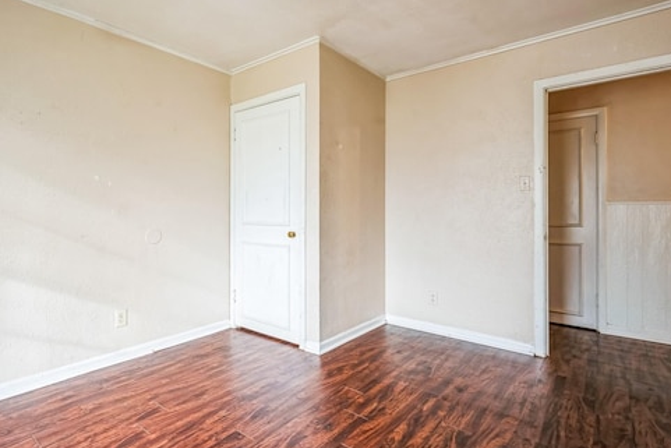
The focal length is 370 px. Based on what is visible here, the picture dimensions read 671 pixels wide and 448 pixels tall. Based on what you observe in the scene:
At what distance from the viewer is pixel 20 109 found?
2.11m

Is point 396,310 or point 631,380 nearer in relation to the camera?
point 631,380

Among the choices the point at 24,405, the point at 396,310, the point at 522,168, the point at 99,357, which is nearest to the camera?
the point at 24,405

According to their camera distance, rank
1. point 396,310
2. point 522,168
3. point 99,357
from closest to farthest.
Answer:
point 99,357, point 522,168, point 396,310

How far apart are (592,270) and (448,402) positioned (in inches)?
88.1

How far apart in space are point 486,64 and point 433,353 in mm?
2366

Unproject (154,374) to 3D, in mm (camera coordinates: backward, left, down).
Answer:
(-2449, 1235, 1019)

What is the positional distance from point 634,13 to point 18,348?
14.5 feet

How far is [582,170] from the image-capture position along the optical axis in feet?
11.8

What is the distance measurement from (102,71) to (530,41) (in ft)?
10.4

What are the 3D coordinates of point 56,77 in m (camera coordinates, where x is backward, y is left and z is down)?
(-2.26, 1.81, -0.95)

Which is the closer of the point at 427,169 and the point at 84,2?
the point at 84,2

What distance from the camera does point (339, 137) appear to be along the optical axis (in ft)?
10.0

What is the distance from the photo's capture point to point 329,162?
2.96 metres

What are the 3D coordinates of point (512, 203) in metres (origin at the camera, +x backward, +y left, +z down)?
(-3.02, -1.39, -0.17)

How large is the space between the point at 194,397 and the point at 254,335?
3.57 feet

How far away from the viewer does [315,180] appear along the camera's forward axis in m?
2.86

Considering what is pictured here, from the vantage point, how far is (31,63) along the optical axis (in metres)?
2.15

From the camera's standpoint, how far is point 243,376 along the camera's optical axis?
246cm

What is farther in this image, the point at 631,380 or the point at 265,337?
the point at 265,337

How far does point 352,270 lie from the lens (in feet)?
10.6

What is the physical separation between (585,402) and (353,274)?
5.68 ft

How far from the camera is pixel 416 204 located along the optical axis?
3.50m
